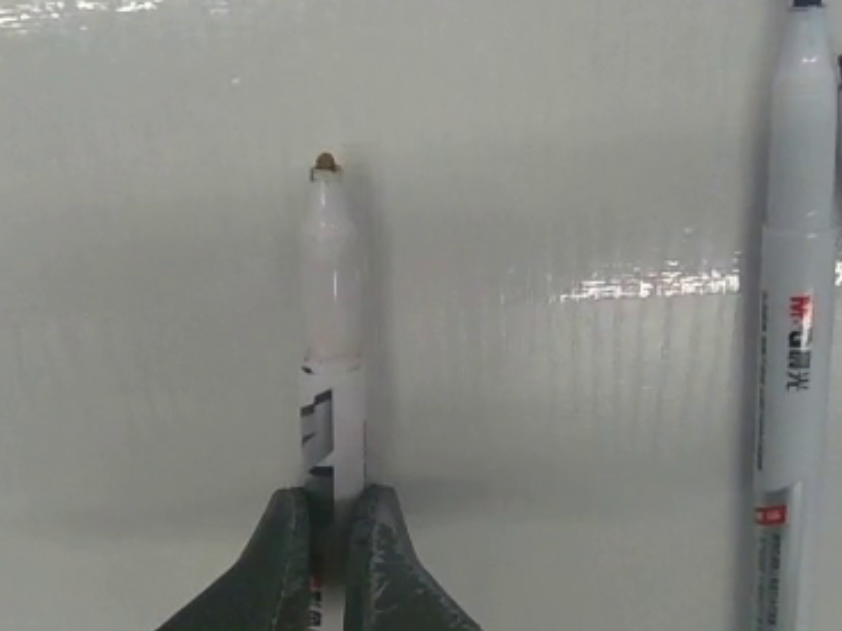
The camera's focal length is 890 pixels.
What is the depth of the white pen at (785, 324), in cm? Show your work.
Actual size ≈ 1.0 cm
Edge pixels: (757, 323), (830, 326)
Size in the image = sqrt((830 - 757)^2 + (326 - 323)^2) = 73 px
Depth = focal length * actual size / size in the image = 890 * 1.0 / 73 = 12.2 cm
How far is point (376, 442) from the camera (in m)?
0.147
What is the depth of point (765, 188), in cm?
12.7
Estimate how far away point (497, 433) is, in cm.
14.6
